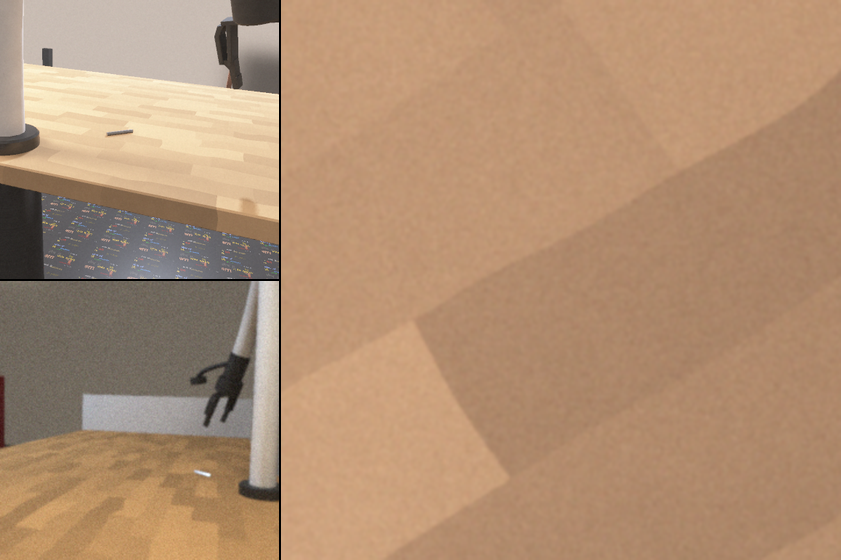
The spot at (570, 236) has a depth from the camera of 22.5 cm.
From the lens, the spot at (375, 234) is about 22.2 cm away.
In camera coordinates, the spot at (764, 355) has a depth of 23.1 cm.
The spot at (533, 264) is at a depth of 22.5 cm.
